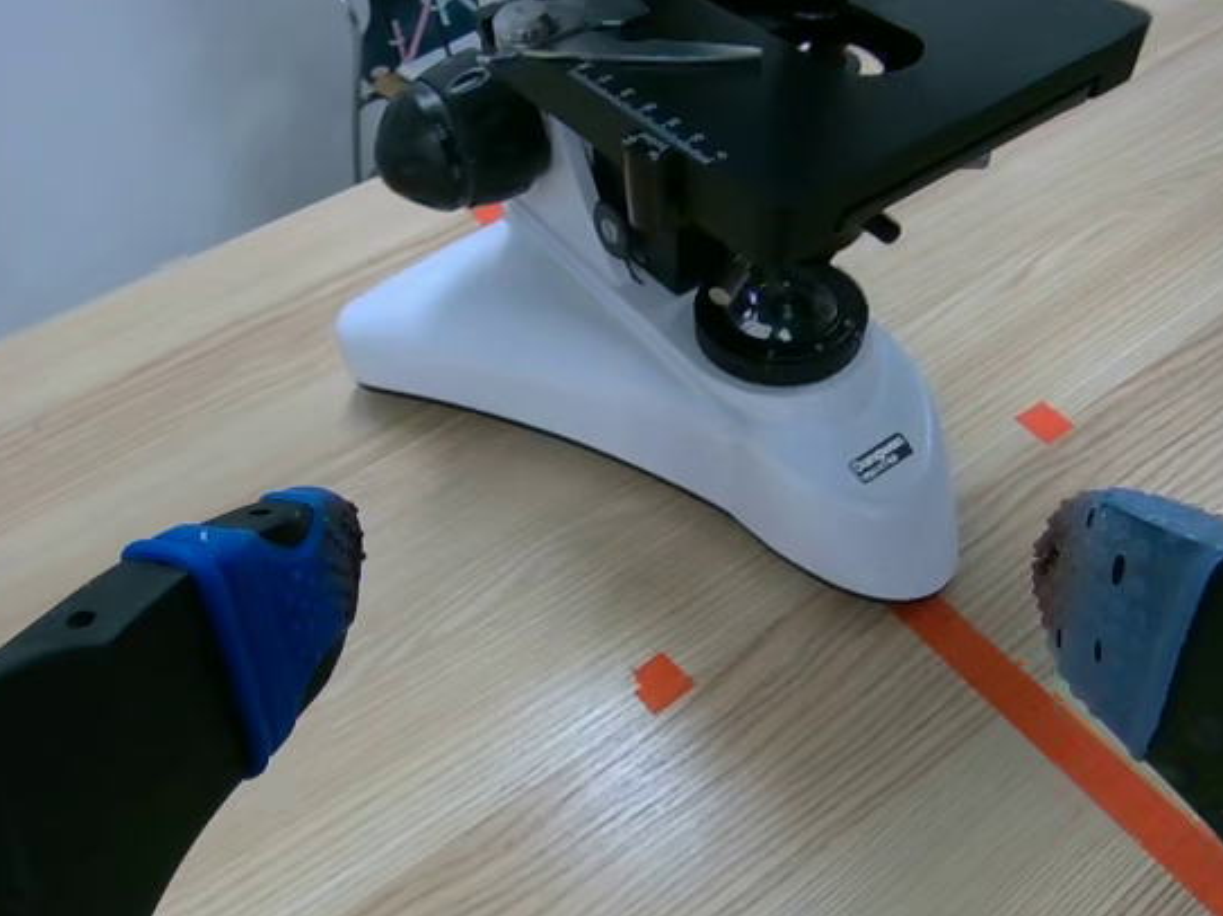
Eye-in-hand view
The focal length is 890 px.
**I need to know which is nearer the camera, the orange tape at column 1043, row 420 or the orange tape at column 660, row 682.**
the orange tape at column 660, row 682

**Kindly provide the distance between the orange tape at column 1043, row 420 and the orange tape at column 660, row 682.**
about 8.4 inches

